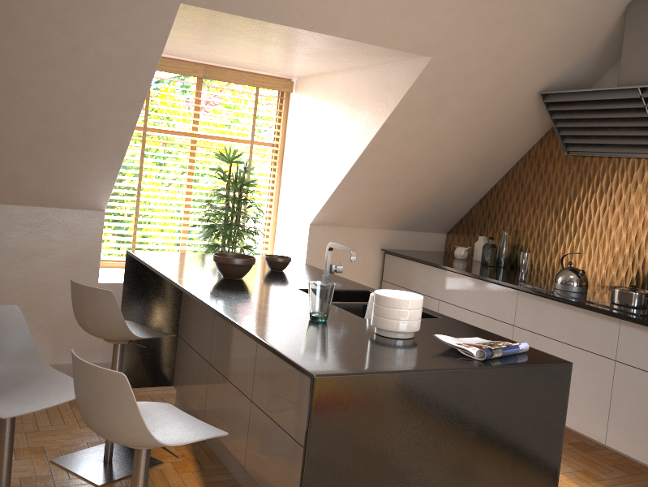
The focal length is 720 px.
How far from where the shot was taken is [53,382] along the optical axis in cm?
263

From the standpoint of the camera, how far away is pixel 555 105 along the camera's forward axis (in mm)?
4468

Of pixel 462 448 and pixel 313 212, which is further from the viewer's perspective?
pixel 313 212

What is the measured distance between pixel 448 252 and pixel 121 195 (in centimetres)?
259

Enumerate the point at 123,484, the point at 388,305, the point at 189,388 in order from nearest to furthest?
1. the point at 388,305
2. the point at 123,484
3. the point at 189,388

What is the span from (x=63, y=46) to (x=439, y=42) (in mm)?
1952

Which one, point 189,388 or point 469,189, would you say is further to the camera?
point 469,189

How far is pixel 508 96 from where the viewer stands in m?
4.47

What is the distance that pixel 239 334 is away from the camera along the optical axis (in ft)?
11.3

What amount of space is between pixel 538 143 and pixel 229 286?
8.97 feet

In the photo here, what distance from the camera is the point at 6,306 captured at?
2708 millimetres

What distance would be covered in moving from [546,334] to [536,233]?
112cm

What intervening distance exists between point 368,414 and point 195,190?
367cm

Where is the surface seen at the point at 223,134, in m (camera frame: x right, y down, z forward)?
(-0.79, -0.85, 5.63)

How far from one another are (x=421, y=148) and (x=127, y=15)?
7.09 feet

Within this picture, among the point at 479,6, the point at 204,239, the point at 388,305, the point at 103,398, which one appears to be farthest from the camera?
the point at 204,239

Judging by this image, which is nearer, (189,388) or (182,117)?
(189,388)

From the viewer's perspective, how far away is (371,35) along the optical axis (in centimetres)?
378

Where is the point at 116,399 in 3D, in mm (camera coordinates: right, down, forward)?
(-578, 434, 2065)

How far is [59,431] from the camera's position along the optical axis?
3.84m

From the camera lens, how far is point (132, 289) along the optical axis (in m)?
4.19

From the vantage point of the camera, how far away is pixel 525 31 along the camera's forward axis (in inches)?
157

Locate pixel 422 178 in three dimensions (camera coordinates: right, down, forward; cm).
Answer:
(71, -47, 509)
